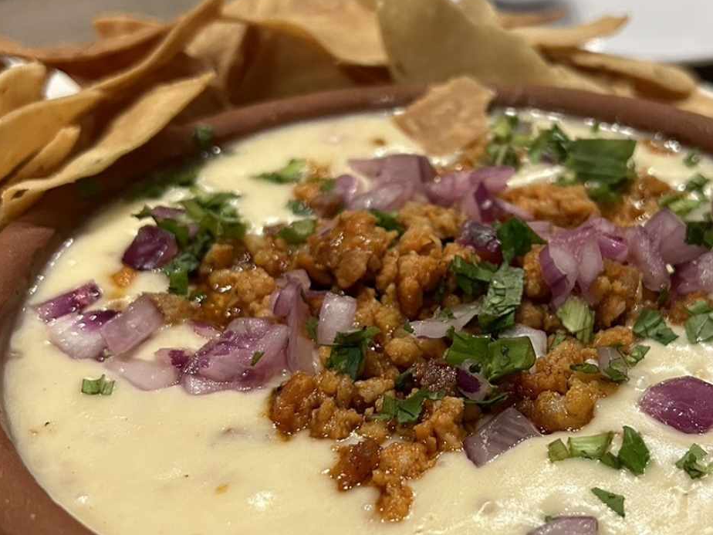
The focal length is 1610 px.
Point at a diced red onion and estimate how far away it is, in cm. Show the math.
Pixel: (238, 357)
Endpoints: (183, 384), (288, 333)
Apparent span = sqrt((288 - 183)**2 + (384 - 333)**2) = 117 px
Physical span ~ 2.0 cm
Distance = focal length * physical span / apparent span = 1610 * 2.0 / 117 = 27.5 cm
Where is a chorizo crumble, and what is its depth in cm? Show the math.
Pixel: (442, 289)
Endpoints: (170, 323), (699, 293)
Apparent span = sqrt((699 - 170)**2 + (323 - 293)**2) = 530 px
Physical span ~ 9.3 cm
Distance = focal length * physical span / apparent span = 1610 * 9.3 / 530 = 28.3 cm
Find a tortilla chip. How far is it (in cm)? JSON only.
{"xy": [107, 145], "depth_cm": 30.7}
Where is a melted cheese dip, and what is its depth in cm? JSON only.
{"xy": [460, 509], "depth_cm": 24.5}
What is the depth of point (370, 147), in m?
0.338
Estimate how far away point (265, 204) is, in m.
0.317
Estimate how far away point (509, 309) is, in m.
0.275
